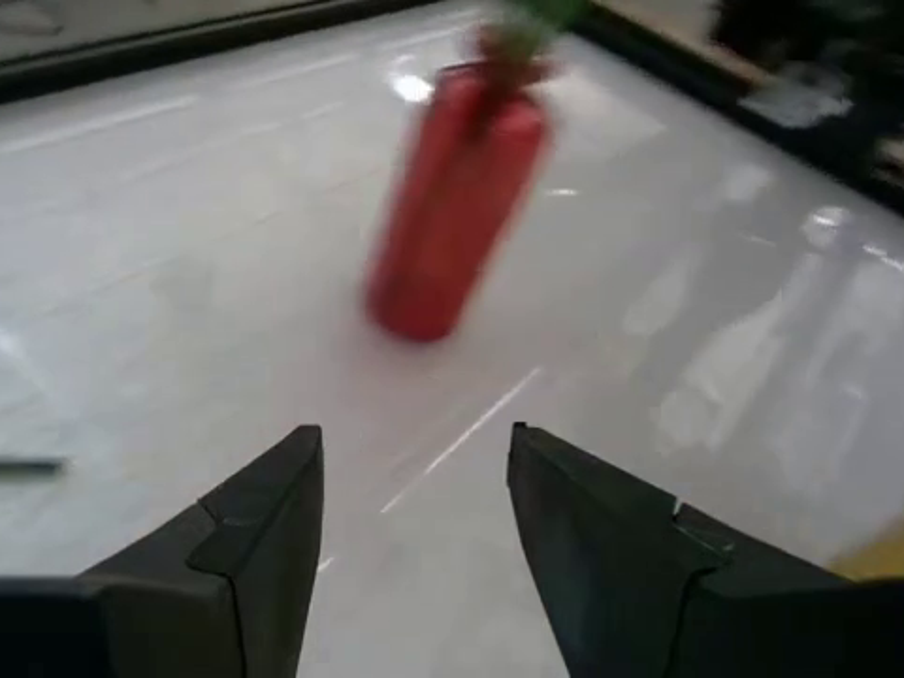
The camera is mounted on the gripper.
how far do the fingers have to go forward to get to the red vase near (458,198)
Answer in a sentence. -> Along where the gripper points, the separation between its tips and the red vase near (458,198) is 152mm.
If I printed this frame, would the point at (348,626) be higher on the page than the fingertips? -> Nope.
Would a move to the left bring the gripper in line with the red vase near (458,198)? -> nope
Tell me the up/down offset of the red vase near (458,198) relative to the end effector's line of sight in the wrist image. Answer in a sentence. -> For the arm to point straight at the red vase near (458,198), its up/down shift in the gripper's own frame is 27mm up.
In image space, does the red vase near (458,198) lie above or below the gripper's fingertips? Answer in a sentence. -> The red vase near (458,198) appears above the gripper's fingertips in the image.
